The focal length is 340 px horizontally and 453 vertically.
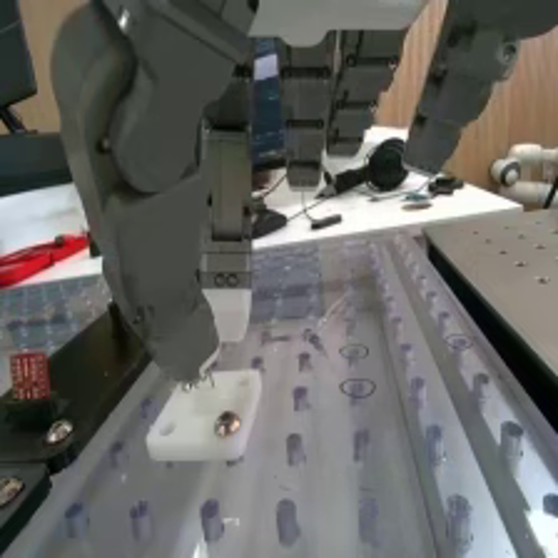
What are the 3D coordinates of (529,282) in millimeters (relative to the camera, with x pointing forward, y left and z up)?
(198, -144, -2)

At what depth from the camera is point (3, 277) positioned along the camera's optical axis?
2.328 ft

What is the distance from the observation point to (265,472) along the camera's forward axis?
11.7cm

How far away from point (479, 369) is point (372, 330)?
0.055 metres

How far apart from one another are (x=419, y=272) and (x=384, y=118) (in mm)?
2226

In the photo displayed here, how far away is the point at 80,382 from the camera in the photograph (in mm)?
174

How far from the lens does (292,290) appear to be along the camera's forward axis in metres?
0.250

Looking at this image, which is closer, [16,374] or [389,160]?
[16,374]

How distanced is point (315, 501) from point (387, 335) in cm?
8.9

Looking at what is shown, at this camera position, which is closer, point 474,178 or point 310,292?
point 310,292

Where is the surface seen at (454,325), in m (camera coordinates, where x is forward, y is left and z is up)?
(0.171, -0.086, -0.018)

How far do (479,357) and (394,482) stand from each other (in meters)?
0.069

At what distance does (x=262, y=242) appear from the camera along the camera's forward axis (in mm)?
667

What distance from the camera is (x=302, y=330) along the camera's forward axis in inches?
7.75

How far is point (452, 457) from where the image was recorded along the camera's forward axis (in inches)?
4.26

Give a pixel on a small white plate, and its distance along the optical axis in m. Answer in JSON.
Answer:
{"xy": [173, 429], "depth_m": 0.131}

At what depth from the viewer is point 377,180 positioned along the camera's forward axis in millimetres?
863

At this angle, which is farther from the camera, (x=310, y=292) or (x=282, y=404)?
(x=310, y=292)
